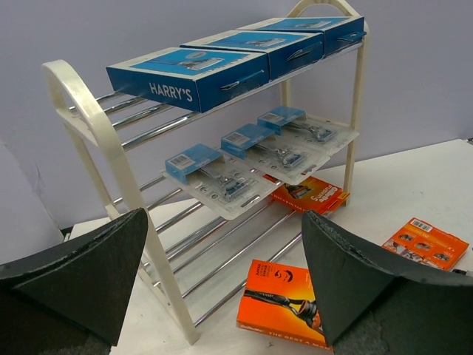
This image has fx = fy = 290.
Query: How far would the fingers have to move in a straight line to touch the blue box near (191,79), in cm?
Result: 17.8cm
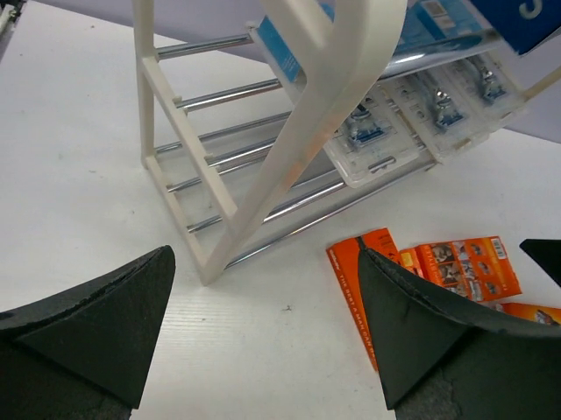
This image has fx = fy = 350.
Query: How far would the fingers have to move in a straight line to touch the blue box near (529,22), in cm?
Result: 14.9cm
